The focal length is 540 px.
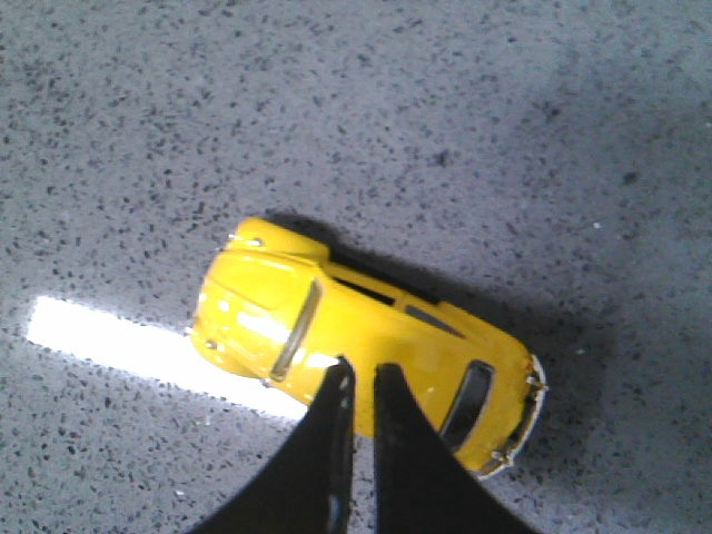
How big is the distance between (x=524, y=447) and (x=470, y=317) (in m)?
0.05

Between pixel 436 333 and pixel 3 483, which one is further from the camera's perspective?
pixel 3 483

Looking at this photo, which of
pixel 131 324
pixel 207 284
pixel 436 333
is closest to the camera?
pixel 436 333

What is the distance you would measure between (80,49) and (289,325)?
12.7 cm

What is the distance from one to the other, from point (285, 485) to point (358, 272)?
10.0 centimetres

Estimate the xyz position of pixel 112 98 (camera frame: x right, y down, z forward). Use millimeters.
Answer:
(-86, -55, 192)

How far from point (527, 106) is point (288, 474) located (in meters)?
0.15

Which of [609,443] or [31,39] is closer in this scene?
[609,443]

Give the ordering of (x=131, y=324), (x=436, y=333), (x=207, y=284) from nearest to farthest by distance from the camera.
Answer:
(x=436, y=333), (x=207, y=284), (x=131, y=324)

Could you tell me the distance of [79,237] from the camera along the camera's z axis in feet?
0.62

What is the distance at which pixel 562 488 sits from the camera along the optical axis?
17.3 cm

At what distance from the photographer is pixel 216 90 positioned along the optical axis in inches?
7.43

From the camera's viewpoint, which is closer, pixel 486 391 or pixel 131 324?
pixel 486 391

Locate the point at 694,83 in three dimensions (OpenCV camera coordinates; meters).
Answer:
(0.107, -0.055, 0.176)

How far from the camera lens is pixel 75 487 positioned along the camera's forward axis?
0.610ft

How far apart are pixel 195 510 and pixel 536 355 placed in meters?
0.12

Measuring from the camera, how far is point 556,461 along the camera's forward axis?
0.570ft

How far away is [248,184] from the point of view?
0.612 feet

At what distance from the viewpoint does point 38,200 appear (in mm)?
192

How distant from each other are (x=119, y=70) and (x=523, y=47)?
13.8 centimetres

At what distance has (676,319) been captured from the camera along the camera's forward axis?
17.3 centimetres

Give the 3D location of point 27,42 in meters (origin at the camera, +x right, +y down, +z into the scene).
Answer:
(-0.119, -0.076, 0.195)

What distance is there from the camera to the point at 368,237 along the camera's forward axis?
7.19 inches
